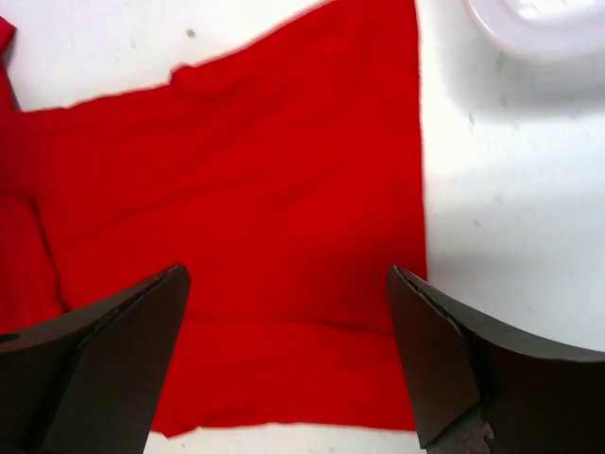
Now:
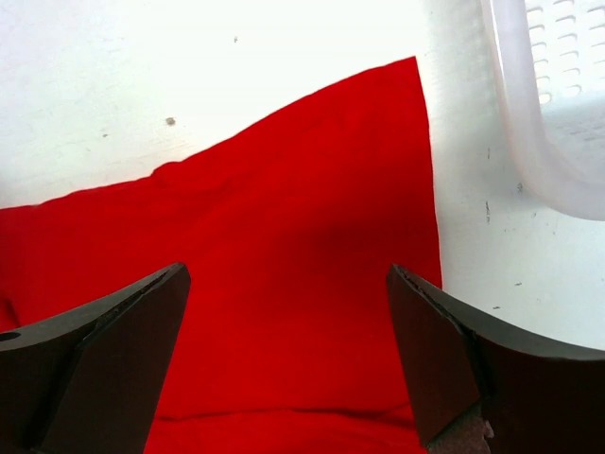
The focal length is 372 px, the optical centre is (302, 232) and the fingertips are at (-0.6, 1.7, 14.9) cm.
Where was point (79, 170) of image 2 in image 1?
[107, 76]
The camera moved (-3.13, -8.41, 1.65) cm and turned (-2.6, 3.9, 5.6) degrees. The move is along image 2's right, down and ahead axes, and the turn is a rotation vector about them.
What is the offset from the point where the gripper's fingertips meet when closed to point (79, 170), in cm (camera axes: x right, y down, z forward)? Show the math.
In image 1: (107, 76)
Lens distortion: small
With the camera's turn undone = (107, 76) rotated by (2.6, -3.9, -5.6) degrees = (53, 71)
Parallax in y = 71 - 170 = -99 px
Pixels from centre = 71 - 232 = -161 px
Depth = (focal length · move down - pixels from centre · move ahead) / parallax = (372 · (-8.41) - (-161) · 1.65) / (-99) = (-3128.52 - (-265.65)) / (-99) = -2862.87 / (-99) = 28.9 cm
Right of the camera ≈ -17.6 cm
Down from the camera ≈ -4.9 cm
From the fingertips = (right, down, depth) - fingertips = (-17.6, -4.9, 28.9) - (-0.6, 1.7, 14.9) = (-17.0, -6.6, 14.0) cm
Between the fingers? no
